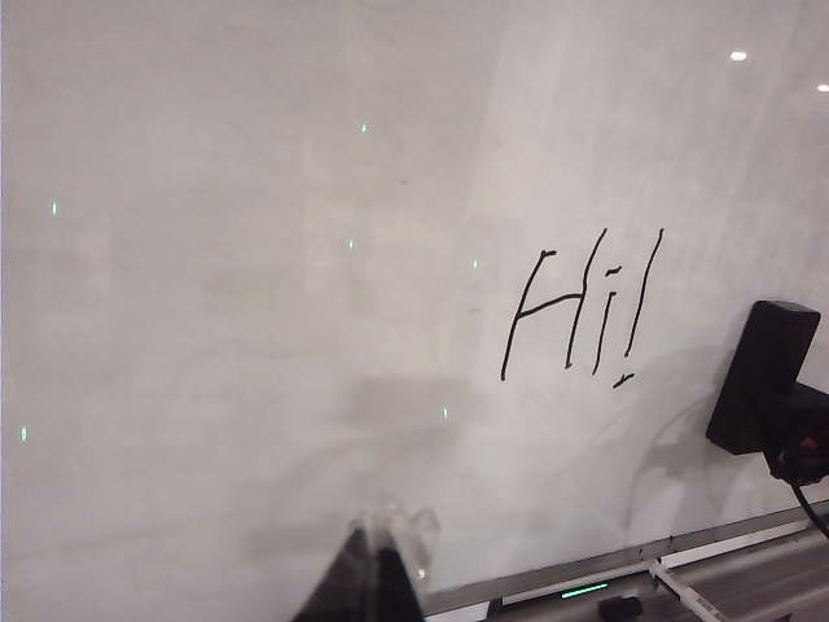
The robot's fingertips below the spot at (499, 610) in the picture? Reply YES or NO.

NO.

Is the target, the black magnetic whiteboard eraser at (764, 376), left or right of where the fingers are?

right

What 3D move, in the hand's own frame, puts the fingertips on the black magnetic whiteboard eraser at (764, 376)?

Right by 26.9 centimetres; down by 7.2 centimetres; forward by 23.6 centimetres.

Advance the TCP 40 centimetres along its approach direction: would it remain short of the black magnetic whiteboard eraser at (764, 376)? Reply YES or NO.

NO.

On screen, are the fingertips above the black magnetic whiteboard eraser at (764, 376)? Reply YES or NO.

NO.

